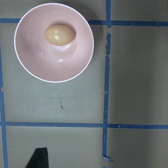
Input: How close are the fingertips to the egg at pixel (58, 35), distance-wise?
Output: Around 0.329 meters, I'd say.
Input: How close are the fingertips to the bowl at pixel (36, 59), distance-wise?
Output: Around 0.348 meters, I'd say.
